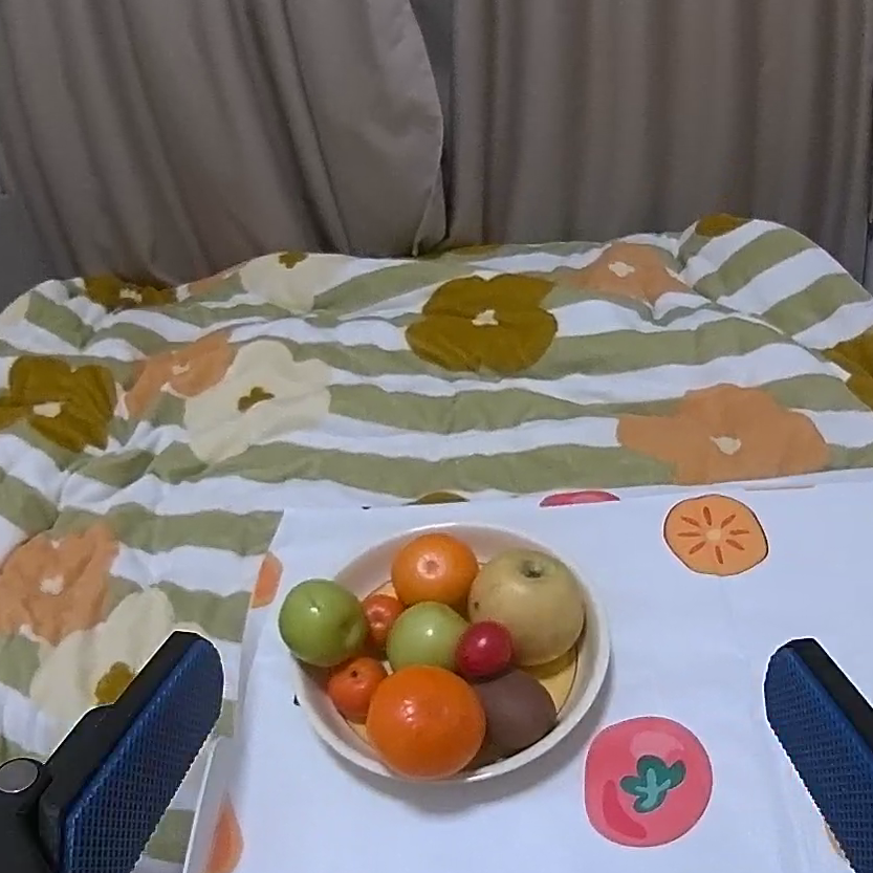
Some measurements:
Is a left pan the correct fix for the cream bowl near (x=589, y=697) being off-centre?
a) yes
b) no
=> b
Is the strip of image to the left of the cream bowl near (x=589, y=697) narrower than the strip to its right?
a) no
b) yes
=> a
